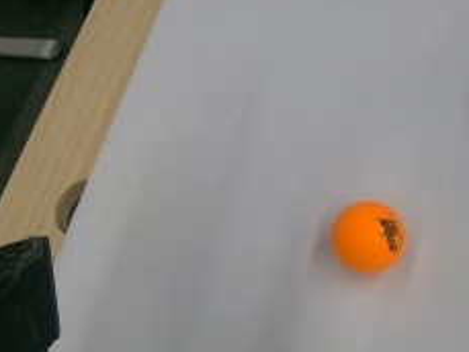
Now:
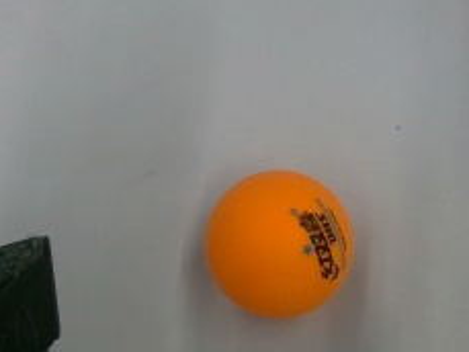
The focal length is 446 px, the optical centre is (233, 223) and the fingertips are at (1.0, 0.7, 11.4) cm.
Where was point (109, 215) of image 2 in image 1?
[272, 222]
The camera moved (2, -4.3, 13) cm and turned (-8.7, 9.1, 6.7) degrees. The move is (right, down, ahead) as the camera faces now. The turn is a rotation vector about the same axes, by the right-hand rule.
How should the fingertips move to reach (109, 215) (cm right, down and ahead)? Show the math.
In image 1: (272, 222)
Lens distortion: small
Corrected for the turn = (272, 222) rotated by (8.7, -9.1, -6.7) degrees = (197, 153)
Shift in x = 197 − 109 = 88 px
Pixels from centre = 197 − 233 = -36 px
Depth = (focal length × move right − pixels from centre × move ahead) ÷ shift = (446 × 2 − (-36) × 13) ÷ 88 = (892 − (-468)) ÷ 88 = 1360 ÷ 88 = 15.5 cm
Right of the camera = (x − centre x) × depth ÷ focal length = (109 − 233) × 15.5 ÷ 446 = -4.3 cm
Down from the camera = (y − centre y) × depth ÷ focal length = (215 − 223) × 15.5 ÷ 446 = -0.3 cm
Offset = (right, down, depth) − fingertips = (-4.3, -0.3, 15.5) − (1.0, 0.7, 11.4) = (-5.3, -1.0, 4.1) cm
Between the fingers? no
